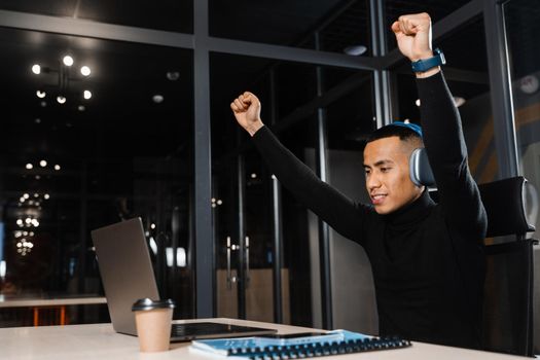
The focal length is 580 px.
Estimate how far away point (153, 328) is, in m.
1.05
